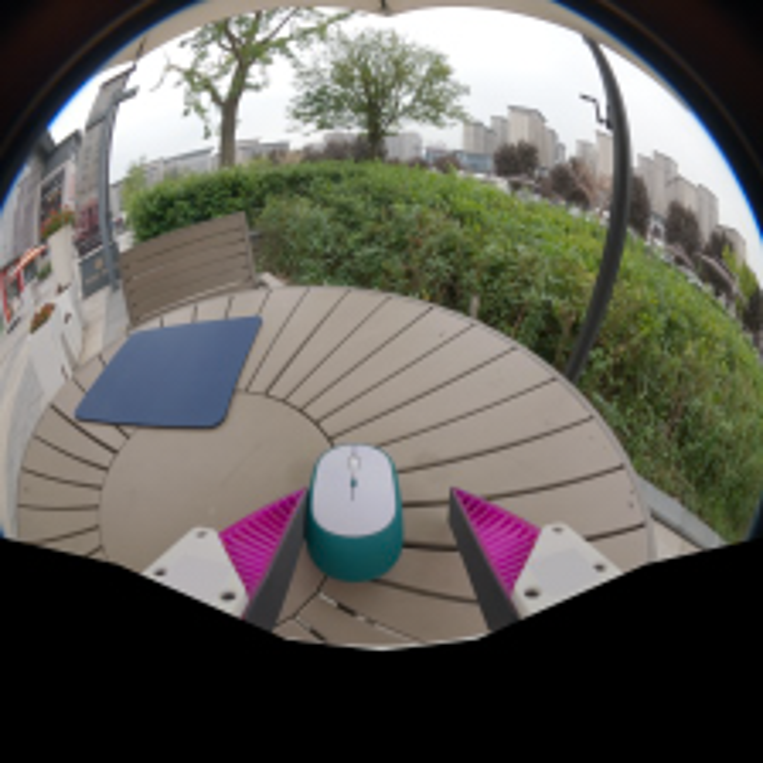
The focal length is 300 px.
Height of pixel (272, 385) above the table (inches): 0.0
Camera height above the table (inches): 7.6
